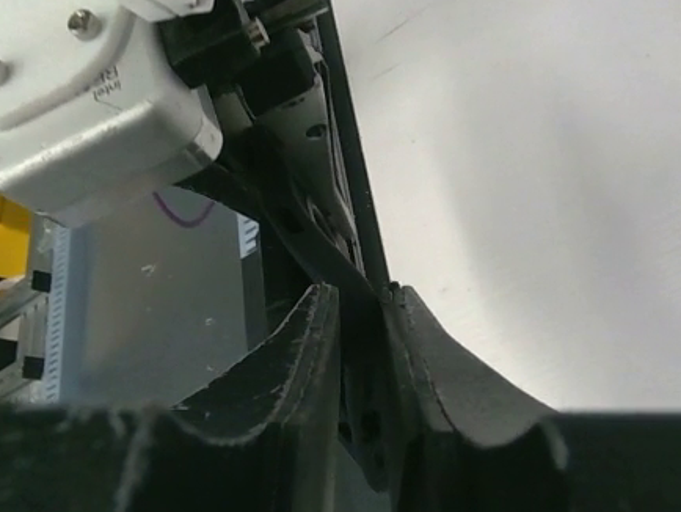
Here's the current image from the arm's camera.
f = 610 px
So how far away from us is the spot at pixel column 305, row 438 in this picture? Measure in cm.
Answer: 7.0 centimetres
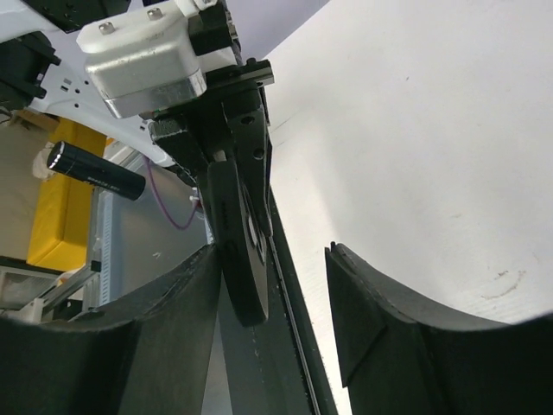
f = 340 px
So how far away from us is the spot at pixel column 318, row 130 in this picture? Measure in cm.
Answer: 56.4 centimetres
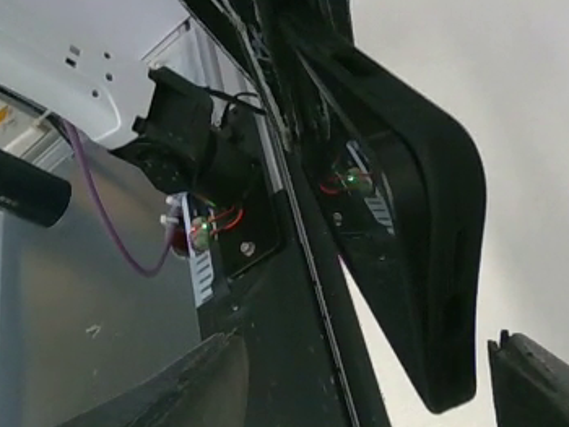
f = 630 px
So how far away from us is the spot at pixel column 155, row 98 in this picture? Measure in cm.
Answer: 54.2 centimetres
